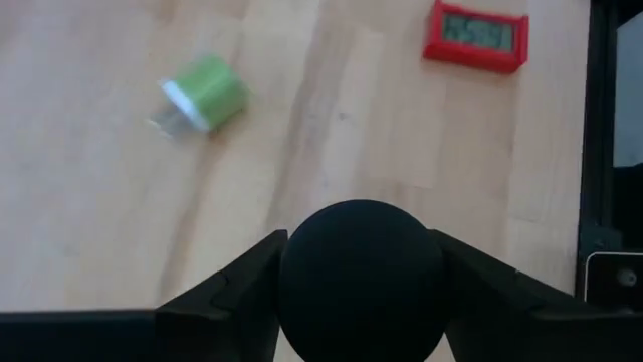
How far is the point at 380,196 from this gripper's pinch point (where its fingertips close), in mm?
86

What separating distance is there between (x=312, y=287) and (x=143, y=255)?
0.458 ft

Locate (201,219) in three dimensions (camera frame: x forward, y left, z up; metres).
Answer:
(0.185, 0.070, -0.020)

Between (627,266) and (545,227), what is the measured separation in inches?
1.77

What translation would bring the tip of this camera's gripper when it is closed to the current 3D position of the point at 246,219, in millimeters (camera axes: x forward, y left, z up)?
(76, 54, -1)

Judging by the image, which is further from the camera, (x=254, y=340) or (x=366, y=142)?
(x=366, y=142)

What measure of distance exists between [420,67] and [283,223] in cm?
13.3

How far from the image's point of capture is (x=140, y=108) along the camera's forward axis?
199 millimetres

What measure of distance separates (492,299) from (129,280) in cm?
18.1

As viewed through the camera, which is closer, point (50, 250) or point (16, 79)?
point (50, 250)

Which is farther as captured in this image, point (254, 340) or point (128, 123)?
point (128, 123)

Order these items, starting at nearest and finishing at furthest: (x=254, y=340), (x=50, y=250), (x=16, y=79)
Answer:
1. (x=254, y=340)
2. (x=50, y=250)
3. (x=16, y=79)

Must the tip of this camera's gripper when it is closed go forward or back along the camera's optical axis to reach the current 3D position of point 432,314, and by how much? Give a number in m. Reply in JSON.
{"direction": "back", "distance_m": 0.029}

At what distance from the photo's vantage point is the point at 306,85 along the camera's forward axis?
8.09 inches

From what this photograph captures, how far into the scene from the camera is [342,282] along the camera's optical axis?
0.266 feet

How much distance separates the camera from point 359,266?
8.2cm

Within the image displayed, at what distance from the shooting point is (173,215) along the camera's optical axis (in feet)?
0.607

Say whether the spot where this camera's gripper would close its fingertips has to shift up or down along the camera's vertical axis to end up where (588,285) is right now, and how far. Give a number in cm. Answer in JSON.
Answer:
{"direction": "down", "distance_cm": 3.7}

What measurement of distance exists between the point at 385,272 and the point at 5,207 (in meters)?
0.221

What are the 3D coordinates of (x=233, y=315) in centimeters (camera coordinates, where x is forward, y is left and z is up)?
(5.9, 1.7, -2.4)

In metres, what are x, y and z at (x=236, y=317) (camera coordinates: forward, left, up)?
(0.060, 0.016, -0.025)

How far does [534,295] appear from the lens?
0.063 metres

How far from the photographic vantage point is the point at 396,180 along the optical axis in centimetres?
19.4

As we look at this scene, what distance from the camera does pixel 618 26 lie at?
0.726 feet

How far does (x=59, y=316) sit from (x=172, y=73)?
0.201 m

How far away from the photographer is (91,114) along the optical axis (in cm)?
19.7

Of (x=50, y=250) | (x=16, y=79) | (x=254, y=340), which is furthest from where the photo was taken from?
(x=16, y=79)
